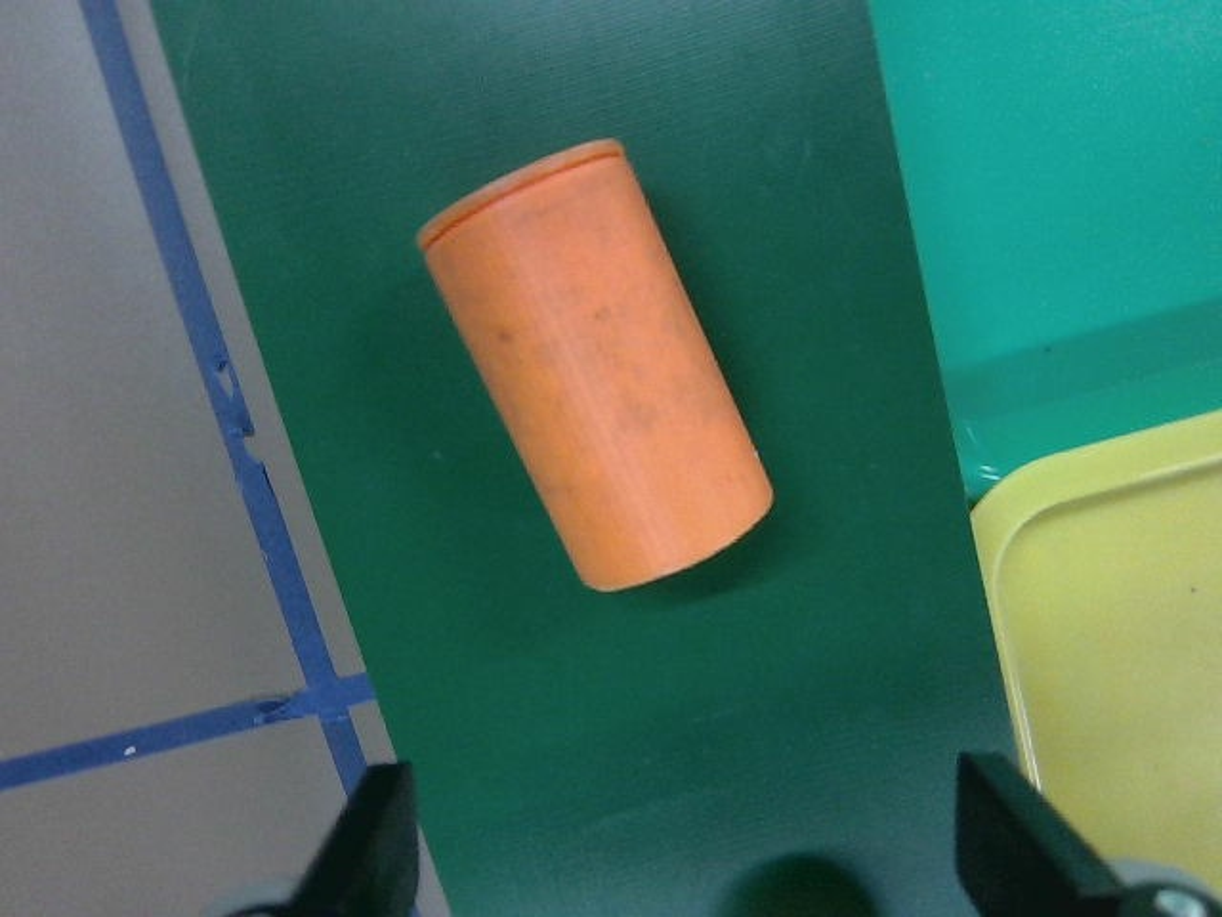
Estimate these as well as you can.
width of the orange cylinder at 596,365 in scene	0.044 m
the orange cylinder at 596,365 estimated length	0.083 m
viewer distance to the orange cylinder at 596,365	0.168 m
